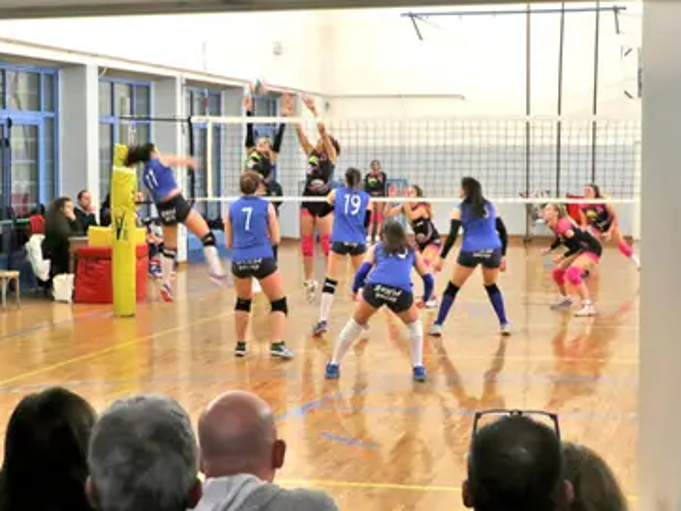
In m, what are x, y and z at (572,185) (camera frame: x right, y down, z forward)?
(3.84, -1.17, 23.68)

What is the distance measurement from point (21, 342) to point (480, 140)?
13.8 metres

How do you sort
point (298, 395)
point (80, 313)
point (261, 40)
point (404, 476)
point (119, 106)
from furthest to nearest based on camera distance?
point (261, 40) > point (119, 106) > point (80, 313) > point (298, 395) > point (404, 476)

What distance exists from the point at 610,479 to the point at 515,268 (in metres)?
16.8

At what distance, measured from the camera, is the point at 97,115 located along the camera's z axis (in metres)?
18.2

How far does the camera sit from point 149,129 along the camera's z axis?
2054 centimetres

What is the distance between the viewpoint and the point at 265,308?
1467cm

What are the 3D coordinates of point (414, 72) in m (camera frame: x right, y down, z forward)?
(1.29, -3.25, 24.83)

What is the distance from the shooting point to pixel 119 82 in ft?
64.0

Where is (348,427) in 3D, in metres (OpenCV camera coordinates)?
(0.04, 1.06, 8.58)

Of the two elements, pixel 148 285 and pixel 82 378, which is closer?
pixel 82 378

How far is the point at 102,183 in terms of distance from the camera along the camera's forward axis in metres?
18.7

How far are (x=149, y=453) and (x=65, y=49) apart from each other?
50.6ft

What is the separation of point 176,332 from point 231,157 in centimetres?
1063

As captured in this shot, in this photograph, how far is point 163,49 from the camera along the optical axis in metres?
19.7

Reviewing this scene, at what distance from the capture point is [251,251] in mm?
11811

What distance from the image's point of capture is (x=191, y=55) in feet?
68.2

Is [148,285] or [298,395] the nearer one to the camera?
[298,395]

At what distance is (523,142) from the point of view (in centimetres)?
2425

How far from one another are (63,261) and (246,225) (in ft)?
15.2

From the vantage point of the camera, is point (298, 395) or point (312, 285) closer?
point (298, 395)

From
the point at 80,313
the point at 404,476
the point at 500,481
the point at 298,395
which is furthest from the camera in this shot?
the point at 80,313

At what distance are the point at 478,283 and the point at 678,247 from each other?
15588mm
